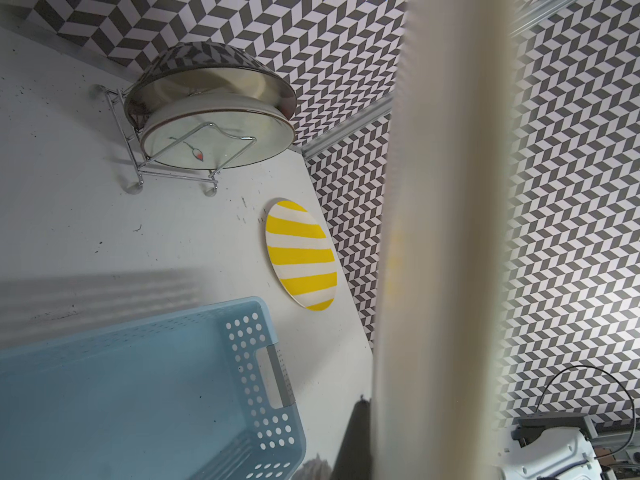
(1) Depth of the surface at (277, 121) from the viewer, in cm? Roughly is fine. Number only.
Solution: 34
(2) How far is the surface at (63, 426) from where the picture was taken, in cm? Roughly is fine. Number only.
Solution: 27
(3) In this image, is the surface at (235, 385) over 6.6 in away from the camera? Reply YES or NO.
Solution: YES
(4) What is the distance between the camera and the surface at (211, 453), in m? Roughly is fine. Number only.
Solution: 0.35
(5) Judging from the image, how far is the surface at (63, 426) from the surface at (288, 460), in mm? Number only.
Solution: 225
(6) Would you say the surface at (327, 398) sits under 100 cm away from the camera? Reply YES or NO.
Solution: YES
